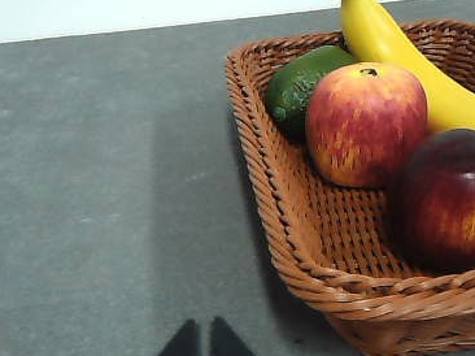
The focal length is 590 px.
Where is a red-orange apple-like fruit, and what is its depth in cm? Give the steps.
Pixel: (367, 105)
Endpoints: (366, 63), (366, 186)
Size in the image = 186 - 63 = 123 px
Physical size ≈ 7.2 cm
Depth = focal length * physical size / size in the image = 590 * 7.2 / 123 = 34.5 cm
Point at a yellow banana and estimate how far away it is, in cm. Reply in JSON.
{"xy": [373, 37], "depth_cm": 39.9}
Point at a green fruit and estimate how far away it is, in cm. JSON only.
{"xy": [292, 83], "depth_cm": 39.1}
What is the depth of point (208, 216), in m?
0.368
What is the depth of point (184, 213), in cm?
37.3
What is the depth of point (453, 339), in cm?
24.6
